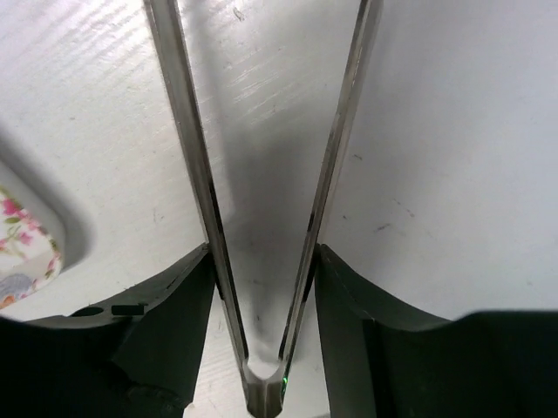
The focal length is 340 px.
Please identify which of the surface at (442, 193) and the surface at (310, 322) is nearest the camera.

surface at (442, 193)

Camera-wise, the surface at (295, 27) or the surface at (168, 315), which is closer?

surface at (168, 315)

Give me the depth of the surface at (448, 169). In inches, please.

5.4

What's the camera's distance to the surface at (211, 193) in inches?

5.6

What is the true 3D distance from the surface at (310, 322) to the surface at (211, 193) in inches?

3.6

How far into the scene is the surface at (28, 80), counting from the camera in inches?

4.7

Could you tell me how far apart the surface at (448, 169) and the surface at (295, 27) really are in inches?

3.2

